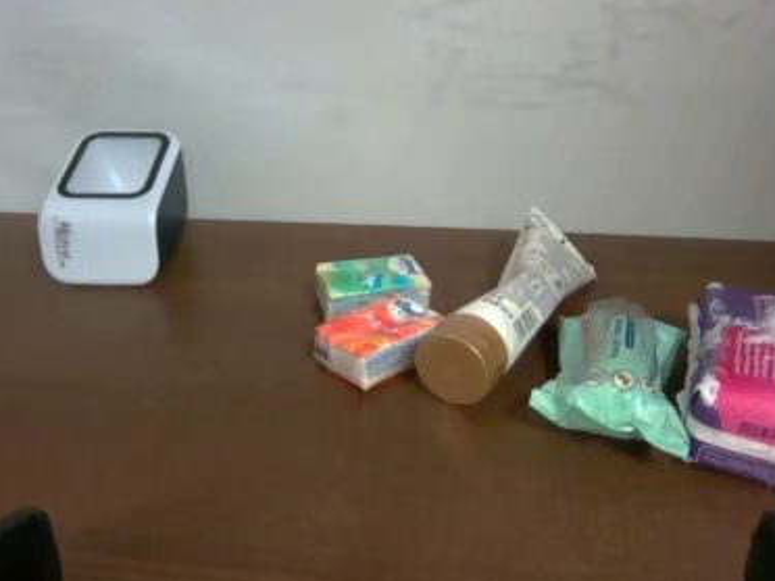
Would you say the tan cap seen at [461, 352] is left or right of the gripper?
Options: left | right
right
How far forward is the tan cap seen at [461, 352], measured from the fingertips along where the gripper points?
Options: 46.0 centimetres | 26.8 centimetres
26.8 centimetres
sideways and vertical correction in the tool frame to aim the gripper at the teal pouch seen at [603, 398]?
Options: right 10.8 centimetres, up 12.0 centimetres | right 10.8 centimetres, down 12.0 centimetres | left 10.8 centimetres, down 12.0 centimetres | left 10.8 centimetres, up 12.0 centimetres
right 10.8 centimetres, down 12.0 centimetres
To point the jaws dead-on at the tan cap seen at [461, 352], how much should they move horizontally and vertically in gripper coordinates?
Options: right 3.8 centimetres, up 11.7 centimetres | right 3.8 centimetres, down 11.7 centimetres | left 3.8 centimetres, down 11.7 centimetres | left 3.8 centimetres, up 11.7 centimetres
right 3.8 centimetres, down 11.7 centimetres
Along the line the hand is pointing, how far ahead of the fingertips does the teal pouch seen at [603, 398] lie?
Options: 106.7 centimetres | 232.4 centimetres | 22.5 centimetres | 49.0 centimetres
22.5 centimetres
